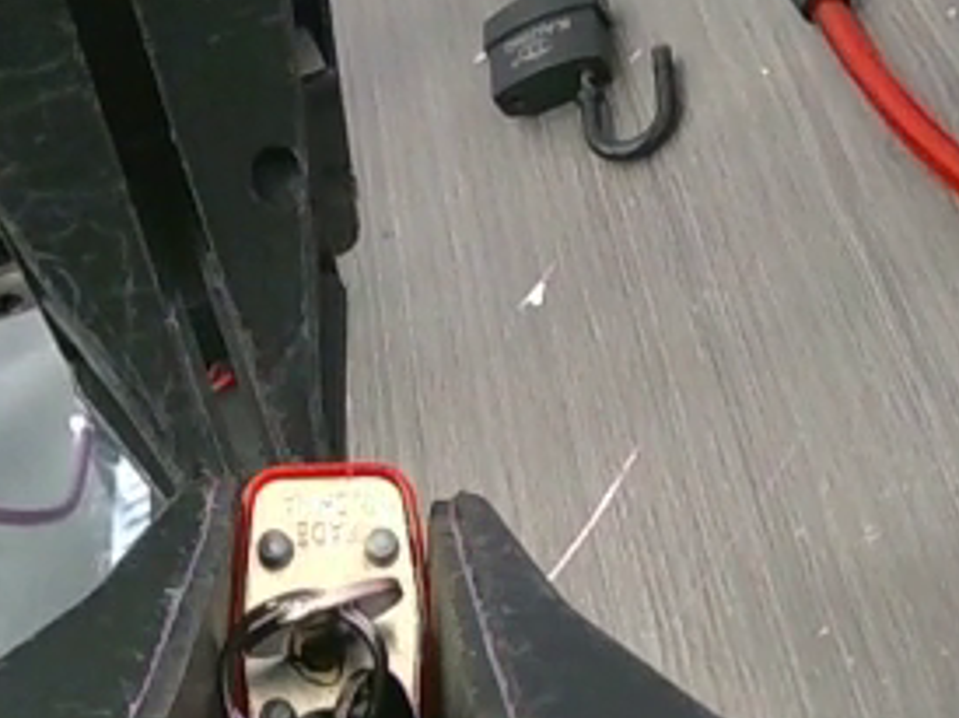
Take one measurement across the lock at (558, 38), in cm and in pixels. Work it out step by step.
Real span: about 5.7 cm
Endpoints: (488, 49), (613, 31)
Apparent span = sqrt((613 - 488)^2 + (49 - 31)^2) = 126 px
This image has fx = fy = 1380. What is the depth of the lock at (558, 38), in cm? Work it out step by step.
Distance = focal length * real span / apparent span = 1380 * 5.7 / 126 = 62.4 cm
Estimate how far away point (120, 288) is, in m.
0.201
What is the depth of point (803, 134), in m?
0.521
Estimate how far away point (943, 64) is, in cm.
49.7
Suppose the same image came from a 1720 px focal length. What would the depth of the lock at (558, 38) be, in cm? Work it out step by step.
Distance = focal length * real span / apparent span = 1720 * 5.7 / 126 = 77.8 cm
